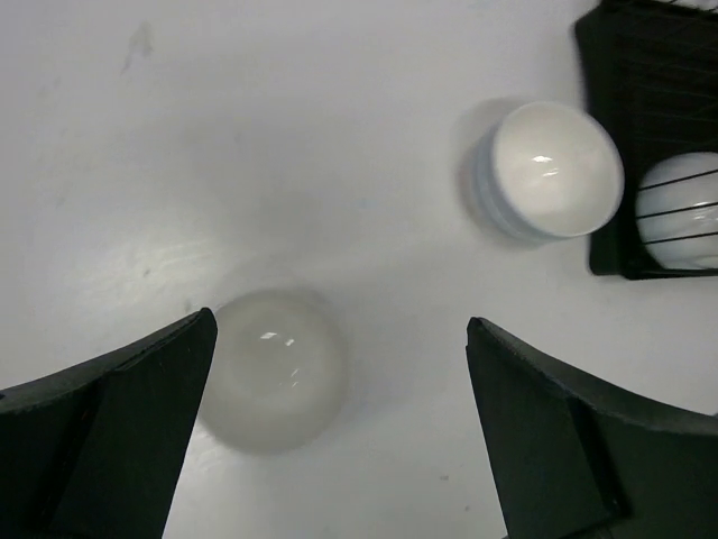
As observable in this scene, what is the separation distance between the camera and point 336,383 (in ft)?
1.252

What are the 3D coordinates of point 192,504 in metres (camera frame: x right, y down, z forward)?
(-0.130, 0.183, 0.343)

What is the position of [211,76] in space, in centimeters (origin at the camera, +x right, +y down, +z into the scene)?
(-12.1, -16.2, 36.1)

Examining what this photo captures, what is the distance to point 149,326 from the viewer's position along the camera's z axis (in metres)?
0.340

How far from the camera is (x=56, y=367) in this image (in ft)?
1.050

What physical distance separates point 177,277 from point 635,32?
52.1 cm

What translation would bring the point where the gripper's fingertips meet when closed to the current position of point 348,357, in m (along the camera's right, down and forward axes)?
(-0.002, 0.057, 0.237)

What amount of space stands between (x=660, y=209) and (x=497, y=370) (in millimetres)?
383

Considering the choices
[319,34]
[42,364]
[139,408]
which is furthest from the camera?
[319,34]

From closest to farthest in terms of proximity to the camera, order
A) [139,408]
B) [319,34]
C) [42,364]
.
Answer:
[139,408] → [42,364] → [319,34]

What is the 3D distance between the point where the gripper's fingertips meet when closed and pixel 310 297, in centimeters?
23.1

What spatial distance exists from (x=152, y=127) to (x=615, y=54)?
17.81 inches

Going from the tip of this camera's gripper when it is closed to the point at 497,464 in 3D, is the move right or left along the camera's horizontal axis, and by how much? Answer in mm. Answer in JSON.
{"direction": "right", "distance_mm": 43}

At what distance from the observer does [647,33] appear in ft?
1.531

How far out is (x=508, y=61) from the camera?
0.449 metres

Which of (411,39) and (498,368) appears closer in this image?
(498,368)

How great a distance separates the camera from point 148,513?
0.103 m

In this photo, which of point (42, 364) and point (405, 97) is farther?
point (405, 97)

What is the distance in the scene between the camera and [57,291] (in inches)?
12.68

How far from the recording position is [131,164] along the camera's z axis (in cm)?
34.1

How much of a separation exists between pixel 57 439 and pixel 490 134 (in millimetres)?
366

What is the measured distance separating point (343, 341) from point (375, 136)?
188 mm

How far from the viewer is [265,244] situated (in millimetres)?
369

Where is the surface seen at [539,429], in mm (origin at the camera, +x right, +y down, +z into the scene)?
(37, 32, 90)

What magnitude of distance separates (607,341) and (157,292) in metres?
0.453

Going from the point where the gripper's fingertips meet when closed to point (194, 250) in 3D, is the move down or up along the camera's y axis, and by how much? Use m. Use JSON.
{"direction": "up", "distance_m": 0.035}
